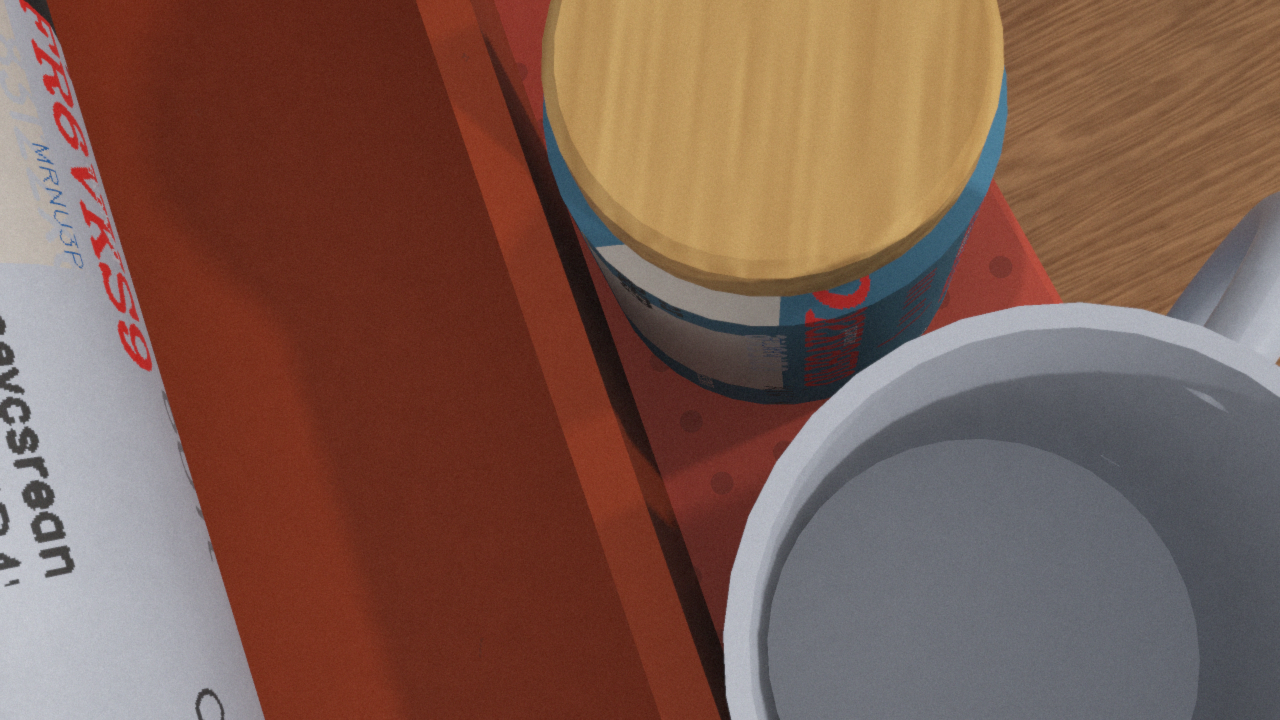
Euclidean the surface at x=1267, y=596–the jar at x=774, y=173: 101 millimeters.
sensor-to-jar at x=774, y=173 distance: 209 millimeters.
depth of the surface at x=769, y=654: 293 millimeters.
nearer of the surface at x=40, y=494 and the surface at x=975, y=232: The surface at x=40, y=494.
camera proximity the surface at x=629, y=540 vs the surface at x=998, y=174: The surface at x=629, y=540.
